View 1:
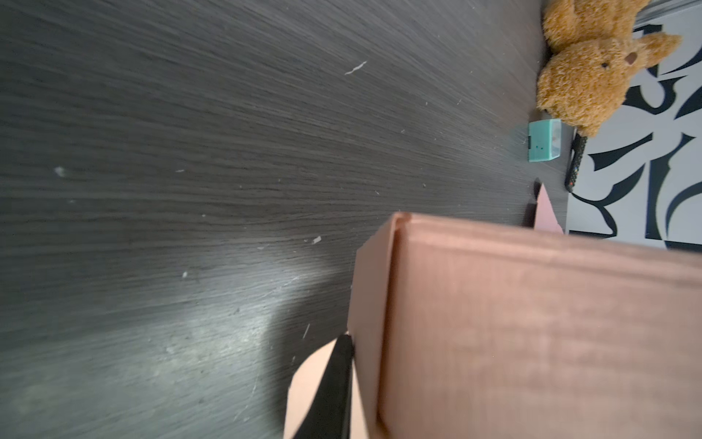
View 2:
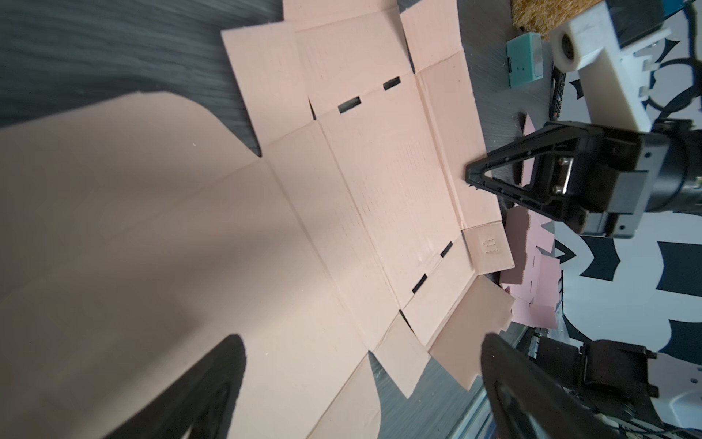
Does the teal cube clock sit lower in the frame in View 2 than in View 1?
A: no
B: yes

A

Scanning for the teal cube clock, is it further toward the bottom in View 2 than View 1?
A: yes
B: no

B

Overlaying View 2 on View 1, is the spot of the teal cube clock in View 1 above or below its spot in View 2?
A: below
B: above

A

